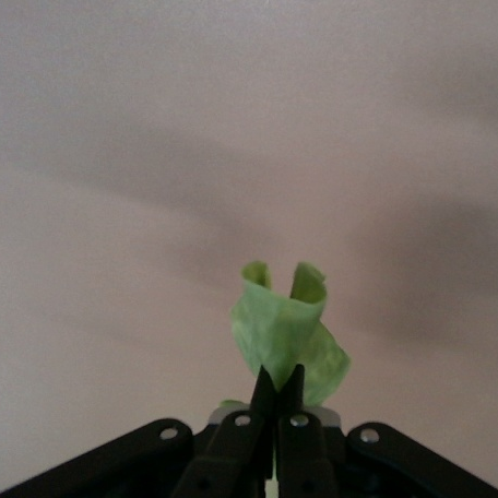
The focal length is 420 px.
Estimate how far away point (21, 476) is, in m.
0.584
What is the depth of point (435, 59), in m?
0.236
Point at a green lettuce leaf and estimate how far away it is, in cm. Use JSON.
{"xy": [279, 333], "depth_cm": 15.4}
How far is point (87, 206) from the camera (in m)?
0.340
